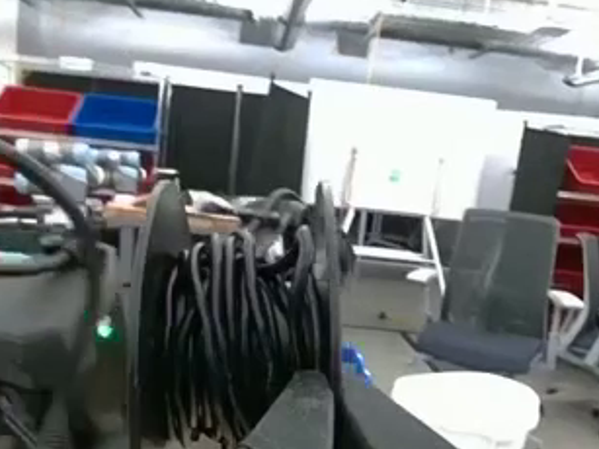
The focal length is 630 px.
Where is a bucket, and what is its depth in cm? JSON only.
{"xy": [477, 407], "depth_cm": 182.6}
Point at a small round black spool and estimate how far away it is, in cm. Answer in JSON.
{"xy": [164, 241], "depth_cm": 12.8}
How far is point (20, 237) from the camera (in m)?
2.337
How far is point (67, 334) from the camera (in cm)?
26.1
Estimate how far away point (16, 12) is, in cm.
523.4
